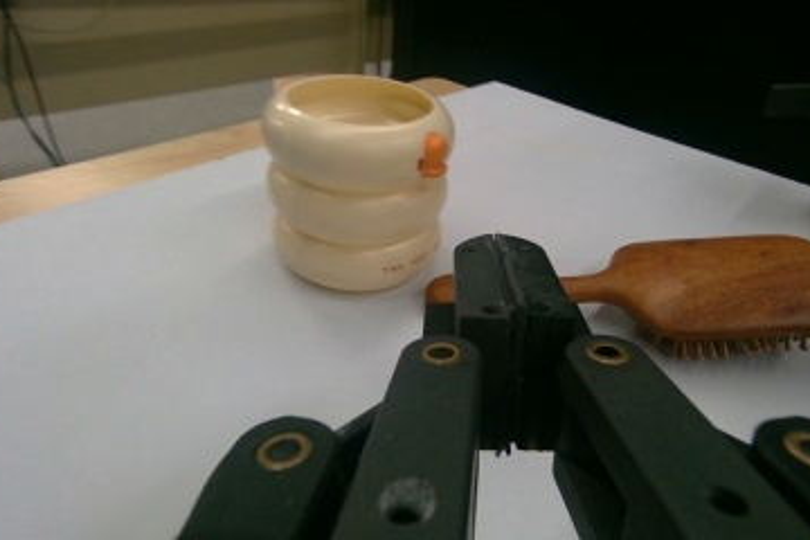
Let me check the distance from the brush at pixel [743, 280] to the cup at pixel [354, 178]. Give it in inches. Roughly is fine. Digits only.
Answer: 8
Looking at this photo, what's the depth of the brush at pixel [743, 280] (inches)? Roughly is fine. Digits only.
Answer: 10
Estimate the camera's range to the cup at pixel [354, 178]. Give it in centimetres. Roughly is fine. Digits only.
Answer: 24
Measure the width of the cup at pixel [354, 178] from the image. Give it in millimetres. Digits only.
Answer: 96
